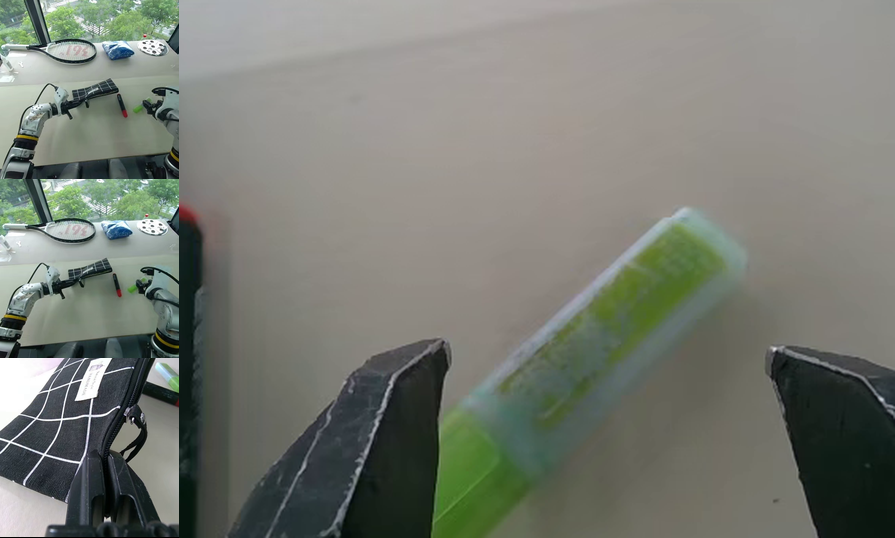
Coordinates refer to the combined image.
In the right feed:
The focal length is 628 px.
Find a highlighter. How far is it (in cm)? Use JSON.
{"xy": [579, 381], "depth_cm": 13.6}
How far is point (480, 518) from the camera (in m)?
0.127
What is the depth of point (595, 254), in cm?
15.6
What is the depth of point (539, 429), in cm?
13.2
